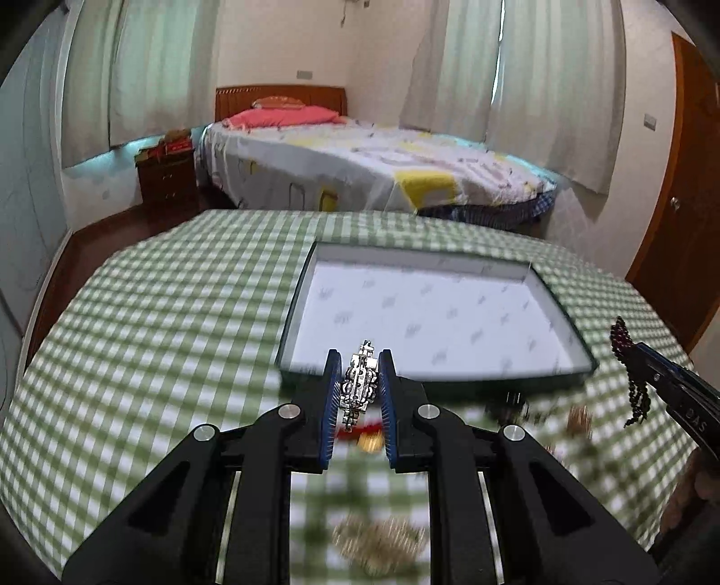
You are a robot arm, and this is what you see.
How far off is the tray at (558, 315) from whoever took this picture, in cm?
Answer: about 30.1 centimeters
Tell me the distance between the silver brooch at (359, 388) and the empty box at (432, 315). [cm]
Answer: about 20.5 centimeters
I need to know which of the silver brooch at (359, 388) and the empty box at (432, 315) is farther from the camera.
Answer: the empty box
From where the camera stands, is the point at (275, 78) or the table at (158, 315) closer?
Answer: the table at (158, 315)
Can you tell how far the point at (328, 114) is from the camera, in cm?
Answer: about 196.1 centimeters
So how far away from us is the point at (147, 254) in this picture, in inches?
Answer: about 14.6 inches
